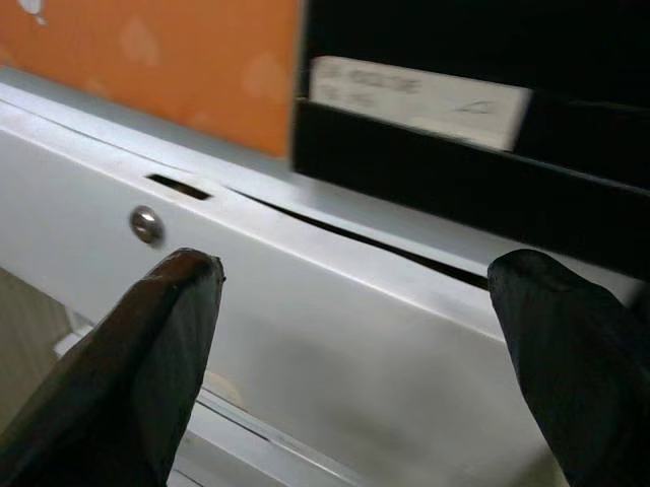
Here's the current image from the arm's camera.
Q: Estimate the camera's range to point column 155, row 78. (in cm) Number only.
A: 17.6
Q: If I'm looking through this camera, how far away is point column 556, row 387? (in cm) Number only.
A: 7.4
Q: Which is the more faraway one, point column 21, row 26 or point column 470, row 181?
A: point column 21, row 26
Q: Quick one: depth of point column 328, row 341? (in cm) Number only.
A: 18.1
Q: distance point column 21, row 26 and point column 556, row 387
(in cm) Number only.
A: 25.3
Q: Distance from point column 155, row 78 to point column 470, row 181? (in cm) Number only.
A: 13.7
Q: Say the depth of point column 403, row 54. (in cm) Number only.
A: 12.4
